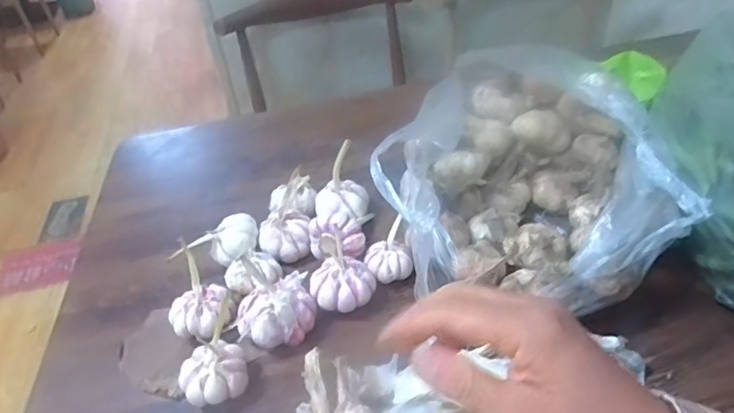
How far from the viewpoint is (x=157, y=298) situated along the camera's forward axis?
53.5cm

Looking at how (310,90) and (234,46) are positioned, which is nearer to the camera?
(234,46)

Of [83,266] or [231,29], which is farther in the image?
[231,29]

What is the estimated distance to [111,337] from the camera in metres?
0.501

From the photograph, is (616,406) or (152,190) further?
(152,190)

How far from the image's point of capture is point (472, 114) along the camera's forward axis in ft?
1.810

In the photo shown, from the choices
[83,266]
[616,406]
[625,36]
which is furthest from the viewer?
[625,36]

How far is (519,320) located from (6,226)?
7.757ft

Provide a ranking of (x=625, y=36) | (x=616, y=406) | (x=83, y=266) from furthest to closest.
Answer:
1. (x=625, y=36)
2. (x=83, y=266)
3. (x=616, y=406)

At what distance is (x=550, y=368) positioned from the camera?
0.240 m

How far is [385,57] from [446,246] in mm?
1007

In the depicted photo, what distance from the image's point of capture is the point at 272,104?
4.667 ft

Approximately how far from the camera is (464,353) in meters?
0.253

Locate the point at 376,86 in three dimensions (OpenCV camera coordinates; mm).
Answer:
(24, -316, 1444)

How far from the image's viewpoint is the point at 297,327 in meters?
0.456

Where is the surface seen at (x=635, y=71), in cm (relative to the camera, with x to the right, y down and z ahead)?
(33.8, -17.0, 69.0)

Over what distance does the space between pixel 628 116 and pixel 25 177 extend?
2536 mm

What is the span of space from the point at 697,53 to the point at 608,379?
34.0 centimetres

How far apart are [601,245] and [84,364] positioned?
44.6cm

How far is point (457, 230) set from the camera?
0.505 metres

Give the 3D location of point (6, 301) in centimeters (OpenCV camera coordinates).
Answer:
(-106.9, 28.3, 162.7)

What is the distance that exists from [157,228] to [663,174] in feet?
1.656

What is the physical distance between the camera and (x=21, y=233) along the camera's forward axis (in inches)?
81.19
